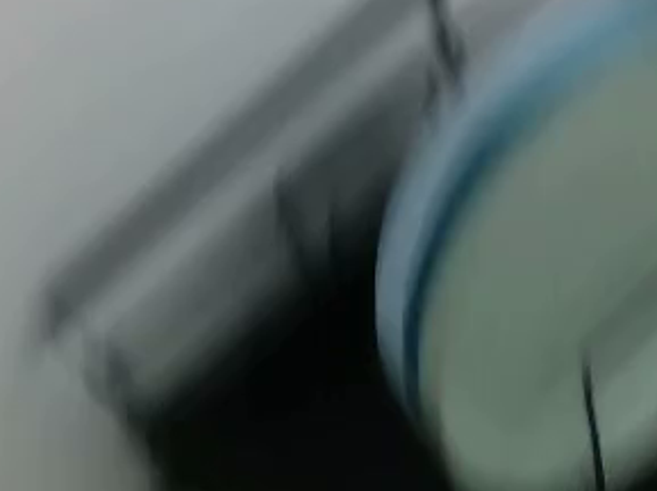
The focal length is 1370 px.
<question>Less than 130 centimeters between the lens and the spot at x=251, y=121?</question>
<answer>Yep.</answer>
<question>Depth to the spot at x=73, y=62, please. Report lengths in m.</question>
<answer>About 0.468 meters.</answer>
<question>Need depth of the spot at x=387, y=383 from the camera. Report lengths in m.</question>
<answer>About 0.565 meters.</answer>
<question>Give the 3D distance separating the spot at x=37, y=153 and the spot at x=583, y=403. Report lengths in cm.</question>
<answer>About 22.3 centimeters.</answer>
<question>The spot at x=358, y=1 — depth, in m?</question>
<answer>About 0.542 meters.</answer>
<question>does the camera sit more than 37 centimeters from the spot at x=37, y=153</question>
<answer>Yep.</answer>
